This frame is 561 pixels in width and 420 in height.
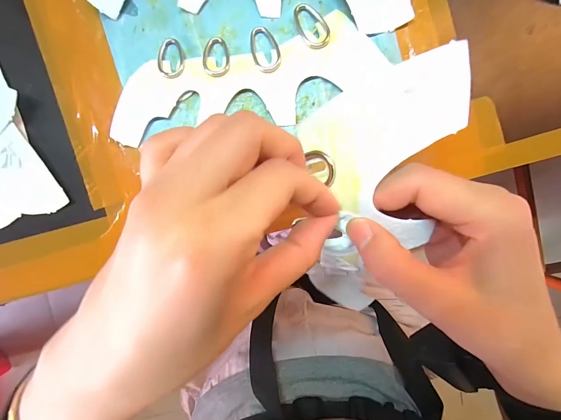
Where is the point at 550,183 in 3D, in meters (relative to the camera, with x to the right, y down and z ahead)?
(0.924, -0.092, 0.997)

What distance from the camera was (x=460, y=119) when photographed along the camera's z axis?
0.140 metres

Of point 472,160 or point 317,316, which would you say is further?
point 317,316

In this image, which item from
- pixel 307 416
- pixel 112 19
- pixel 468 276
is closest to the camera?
pixel 468 276

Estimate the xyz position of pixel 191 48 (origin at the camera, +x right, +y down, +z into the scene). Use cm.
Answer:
(-6.6, -11.9, 21.5)

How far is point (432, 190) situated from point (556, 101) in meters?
0.180

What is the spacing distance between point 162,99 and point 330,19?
0.136m

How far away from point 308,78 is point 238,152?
130 mm

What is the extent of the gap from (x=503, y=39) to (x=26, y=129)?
14.09 inches

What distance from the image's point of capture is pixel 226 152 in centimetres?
10.2

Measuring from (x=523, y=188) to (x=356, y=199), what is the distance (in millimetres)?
896

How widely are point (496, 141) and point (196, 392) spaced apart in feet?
1.361

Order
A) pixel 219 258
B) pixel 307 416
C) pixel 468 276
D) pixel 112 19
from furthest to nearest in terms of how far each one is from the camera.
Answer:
pixel 307 416, pixel 112 19, pixel 468 276, pixel 219 258

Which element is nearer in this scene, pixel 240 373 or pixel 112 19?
pixel 112 19

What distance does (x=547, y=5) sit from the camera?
210 millimetres

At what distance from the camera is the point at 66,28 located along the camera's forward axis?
0.215m

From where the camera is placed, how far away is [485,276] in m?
0.124

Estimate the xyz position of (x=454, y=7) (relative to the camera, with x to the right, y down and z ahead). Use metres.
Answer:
(0.125, -0.146, 0.209)

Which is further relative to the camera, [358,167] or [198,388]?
[198,388]

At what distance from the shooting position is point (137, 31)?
218 millimetres

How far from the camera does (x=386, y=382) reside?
1.031 ft

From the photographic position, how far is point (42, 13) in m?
0.215

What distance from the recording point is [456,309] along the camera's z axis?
0.414ft
